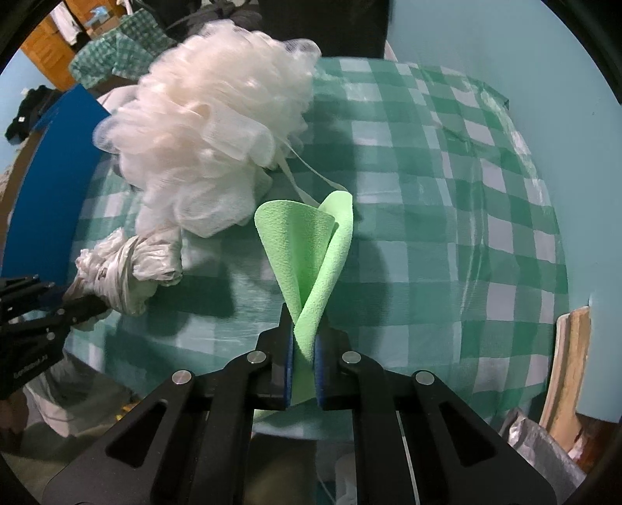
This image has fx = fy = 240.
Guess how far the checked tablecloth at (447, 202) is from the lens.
It's roughly 16.6 cm from the lens.
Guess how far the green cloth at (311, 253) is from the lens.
It's roughly 10.8 cm from the lens.
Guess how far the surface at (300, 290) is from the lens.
It's roughly 10.5 cm from the lens.
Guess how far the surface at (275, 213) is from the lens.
It's roughly 9.5 cm from the lens.
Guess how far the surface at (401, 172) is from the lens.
It's roughly 17.8 cm from the lens.
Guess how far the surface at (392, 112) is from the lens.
It's roughly 19.3 cm from the lens.
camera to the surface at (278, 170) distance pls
19.0 cm from the camera.
